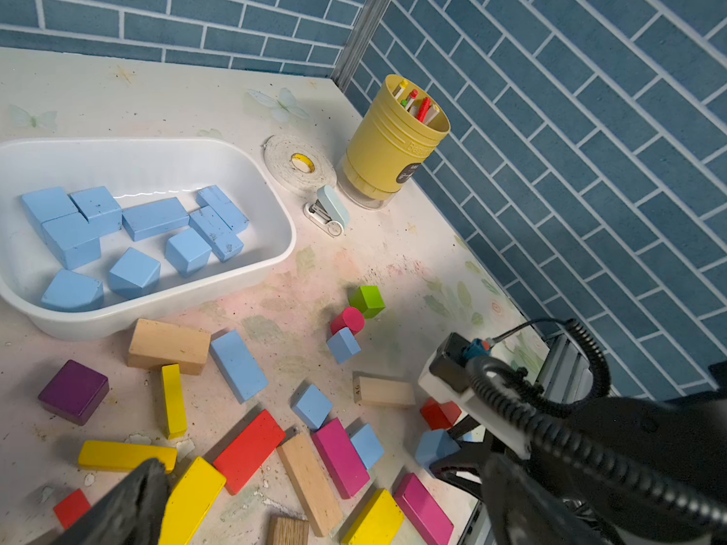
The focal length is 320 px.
Query: How far sideways must you move the gripper to be aligned with the sky-blue block near (x=235, y=361) (centimeters)?
Result: 8.2 centimeters to the left
Query: In order to align with the purple cube, should the arm translate left or right?
Result: left
Query: what is distance of the purple cube to the camera
[centimeters]
Result: about 22.5 centimeters
Query: how far do the fingers have to go forward to get to the sky-blue block near (x=235, y=361)
[centimeters]
Result: about 17.4 centimeters
